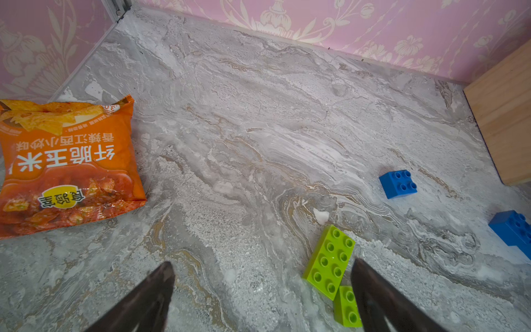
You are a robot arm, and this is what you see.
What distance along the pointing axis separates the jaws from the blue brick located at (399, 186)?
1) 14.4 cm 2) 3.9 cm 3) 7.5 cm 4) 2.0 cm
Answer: 1
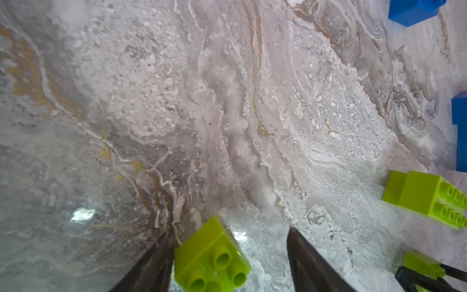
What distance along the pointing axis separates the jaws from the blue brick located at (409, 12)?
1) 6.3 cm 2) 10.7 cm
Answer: 2
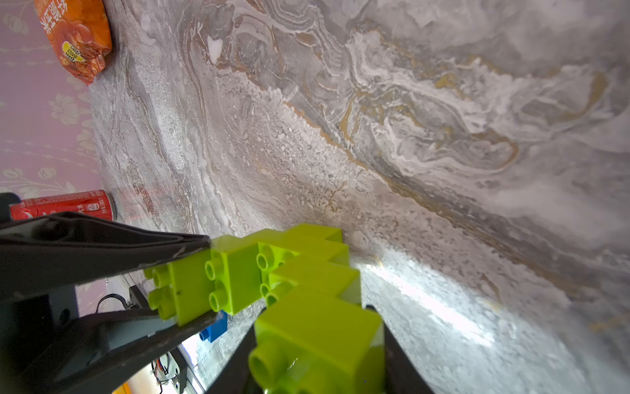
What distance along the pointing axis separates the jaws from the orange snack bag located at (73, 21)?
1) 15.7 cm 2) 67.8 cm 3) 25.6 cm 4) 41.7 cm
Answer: 3
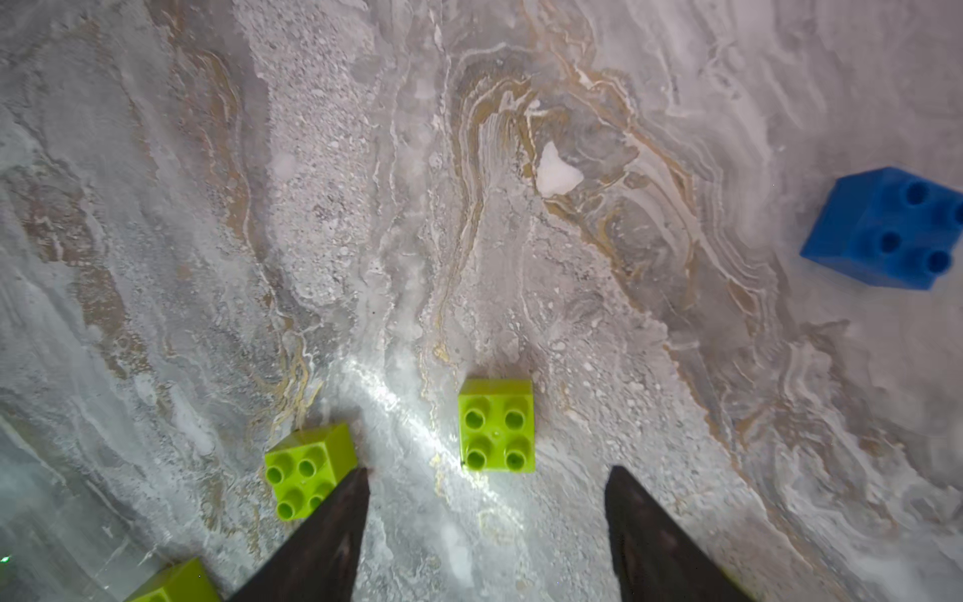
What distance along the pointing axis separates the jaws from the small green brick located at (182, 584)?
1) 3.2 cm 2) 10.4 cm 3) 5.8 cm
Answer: 1
